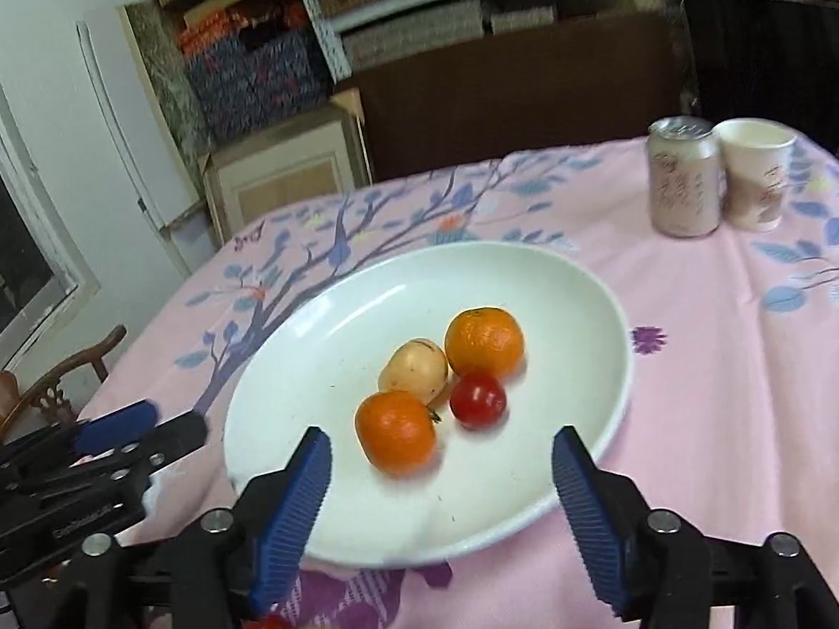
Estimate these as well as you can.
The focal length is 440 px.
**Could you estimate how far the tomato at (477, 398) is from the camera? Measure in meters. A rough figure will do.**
0.23 meters

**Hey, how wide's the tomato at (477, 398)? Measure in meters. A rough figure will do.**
0.03 meters

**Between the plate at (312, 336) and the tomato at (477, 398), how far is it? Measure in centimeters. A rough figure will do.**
16 centimeters

